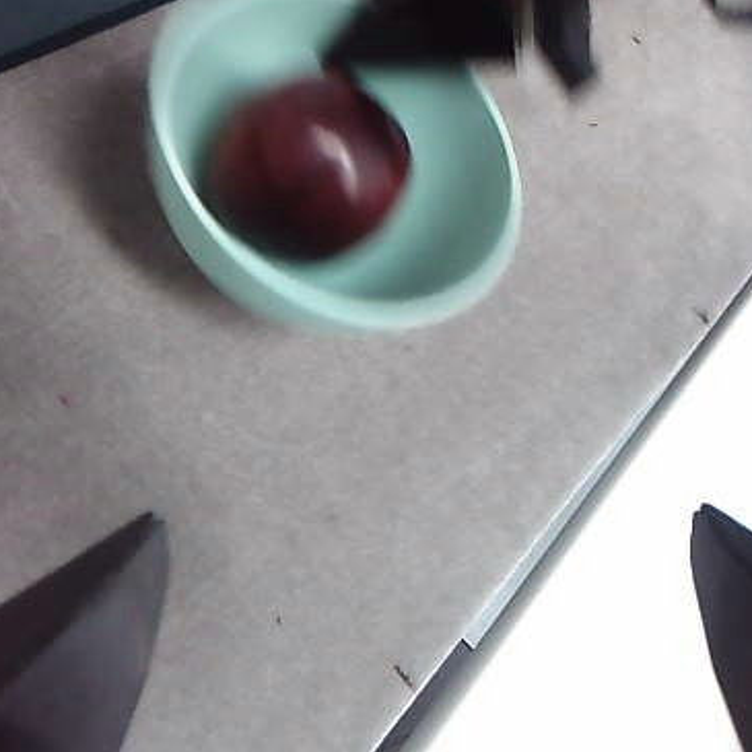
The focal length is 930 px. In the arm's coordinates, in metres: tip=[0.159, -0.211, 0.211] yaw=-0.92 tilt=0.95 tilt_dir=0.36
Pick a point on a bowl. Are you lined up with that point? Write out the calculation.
Bowl: at (254, 31)
Spot straight below the gripper: (187, 721)
Gap right in the image ≈ -0.016 m (as if seen from straight overhead; perspective puts the point's pixel right of the landing spot)
Gap up in the image ≈ 0.216 m
Image right, in the arm's axes = (cos(yaw), sin(yaw)) = (cos(-0.92), sin(-0.92)) = (0.606, -0.796)
Image up, in the arm's axes = (-sin(yaw), cos(yaw)) = (0.796, 0.606)
Move = gap right · image right + gap up · image up = -0.016 · (0.606, -0.796) + 0.216 · (0.796, 0.606) = (0.162, 0.144) m
Target = tip + move = (0.159, -0.211) + (0.162, 0.144) = (0.321, -0.067) m
Length of the move = √(0.162² + 0.144²) = 0.217 m
Lined up (within 0.02 m)? 0.217 ≥ 0.02, so no
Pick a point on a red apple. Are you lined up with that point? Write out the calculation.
Red apple: at (308, 165)
Spot straight below the gripper: (187, 721)
Gap right in the image ≈ 0.006 m
Gap up in the image ≈ 0.159 m
Image right, in the arm's axes = (cos(yaw), sin(yaw)) = (cos(-0.92), sin(-0.92)) = (0.606, -0.796)
Image up, in the arm's axes = (-sin(yaw), cos(yaw)) = (0.796, 0.606)
Move = gap right · image right + gap up · image up = 0.006 · (0.606, -0.796) + 0.159 · (0.796, 0.606) = (0.130, 0.092) m
Target = tip + move = (0.159, -0.211) + (0.130, 0.092) = (0.289, -0.119) m
Length of the move = √(0.130² + 0.092²) = 0.159 m
Lined up (within 0.02 m)? 0.159 ≥ 0.02, so no
